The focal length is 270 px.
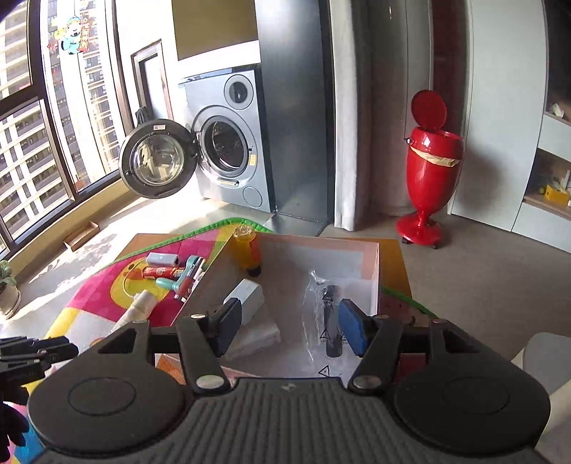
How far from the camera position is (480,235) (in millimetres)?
1233

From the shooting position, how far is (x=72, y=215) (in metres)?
1.51

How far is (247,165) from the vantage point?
4.607 feet

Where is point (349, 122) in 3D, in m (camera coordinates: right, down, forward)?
(0.248, -0.486, 1.008)

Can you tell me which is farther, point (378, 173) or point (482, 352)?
point (378, 173)

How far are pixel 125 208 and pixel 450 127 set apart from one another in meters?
2.34

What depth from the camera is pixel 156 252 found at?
0.44 meters

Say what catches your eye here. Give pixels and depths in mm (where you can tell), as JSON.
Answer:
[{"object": "amber bottle", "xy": [246, 252], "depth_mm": 354}, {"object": "red bin", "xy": [430, 168], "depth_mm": 936}, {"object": "washing machine", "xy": [228, 150], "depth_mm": 1495}, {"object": "clear plastic bag", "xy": [330, 321]}, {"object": "white charger block", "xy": [248, 300], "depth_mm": 277}]

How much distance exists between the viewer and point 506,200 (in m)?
1.14

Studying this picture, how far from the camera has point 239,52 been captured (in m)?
1.05

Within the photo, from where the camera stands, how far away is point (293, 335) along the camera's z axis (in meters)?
0.30

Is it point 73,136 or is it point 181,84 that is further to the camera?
point 73,136

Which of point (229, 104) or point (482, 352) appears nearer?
point (482, 352)

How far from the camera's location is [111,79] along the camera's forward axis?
59.92 inches

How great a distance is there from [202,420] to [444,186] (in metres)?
1.17

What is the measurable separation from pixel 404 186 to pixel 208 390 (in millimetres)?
1415

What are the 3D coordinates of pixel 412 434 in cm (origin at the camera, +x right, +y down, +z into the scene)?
(2.4, 3.8, 3.8)

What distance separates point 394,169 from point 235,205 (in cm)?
98.2
